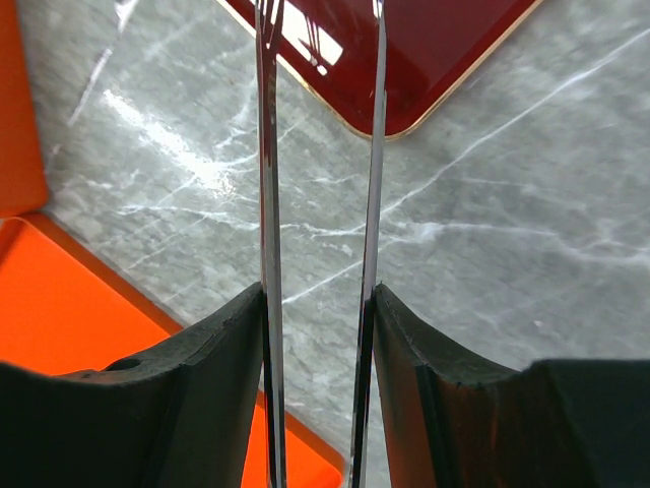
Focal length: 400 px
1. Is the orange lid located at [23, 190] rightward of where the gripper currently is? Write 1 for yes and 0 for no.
0
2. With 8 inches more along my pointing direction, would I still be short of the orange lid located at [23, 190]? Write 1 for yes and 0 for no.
0
